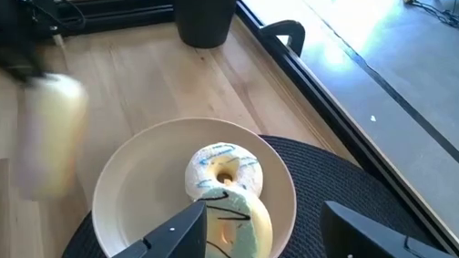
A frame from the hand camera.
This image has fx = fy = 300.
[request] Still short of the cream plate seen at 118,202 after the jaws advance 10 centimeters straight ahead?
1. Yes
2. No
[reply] 1. Yes
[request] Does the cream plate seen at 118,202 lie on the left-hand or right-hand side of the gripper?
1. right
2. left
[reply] 2. left
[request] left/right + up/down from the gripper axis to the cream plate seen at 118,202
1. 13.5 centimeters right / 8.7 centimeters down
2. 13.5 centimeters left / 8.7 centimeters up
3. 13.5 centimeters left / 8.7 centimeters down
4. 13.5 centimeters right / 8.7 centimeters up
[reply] 3. 13.5 centimeters left / 8.7 centimeters down
